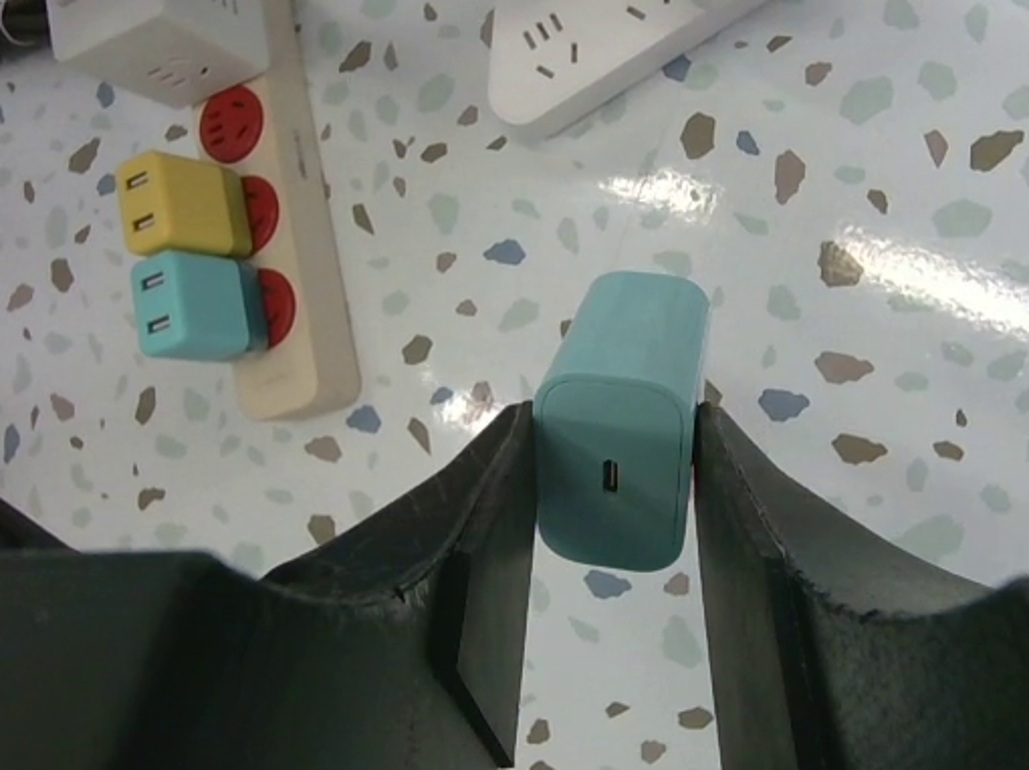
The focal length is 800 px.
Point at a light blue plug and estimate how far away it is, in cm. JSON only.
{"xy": [618, 396], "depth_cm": 12.8}
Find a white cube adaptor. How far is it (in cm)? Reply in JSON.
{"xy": [156, 15], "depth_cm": 30.6}
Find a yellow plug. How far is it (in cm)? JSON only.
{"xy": [178, 204], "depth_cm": 31.9}
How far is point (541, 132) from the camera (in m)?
0.32
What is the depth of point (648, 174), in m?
0.33
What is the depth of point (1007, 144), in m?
0.29
